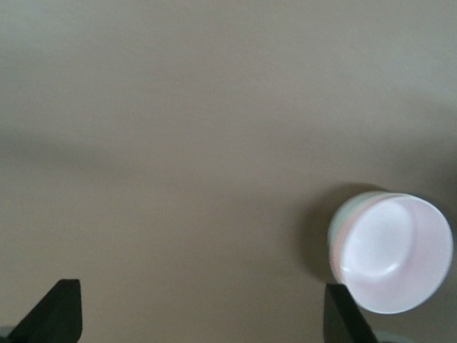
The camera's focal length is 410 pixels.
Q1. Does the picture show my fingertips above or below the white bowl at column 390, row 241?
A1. Below

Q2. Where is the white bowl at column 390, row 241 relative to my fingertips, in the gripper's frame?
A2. 172 millimeters to the right, 51 millimeters down, 246 millimeters forward

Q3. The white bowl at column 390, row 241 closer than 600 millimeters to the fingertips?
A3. Yep

